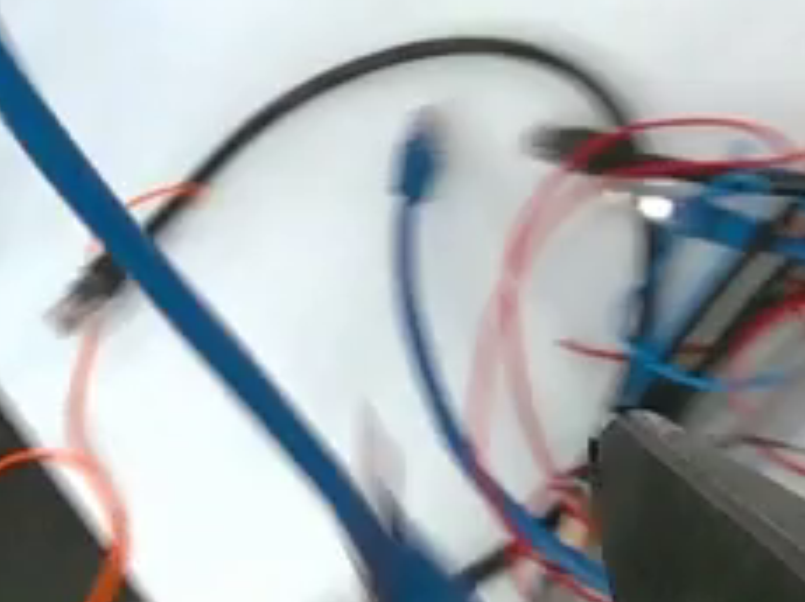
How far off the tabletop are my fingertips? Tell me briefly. The fingertips are 25.4 centimetres off the tabletop.
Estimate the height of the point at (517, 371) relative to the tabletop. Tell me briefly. The point at (517, 371) is 0.0 centimetres above the tabletop.
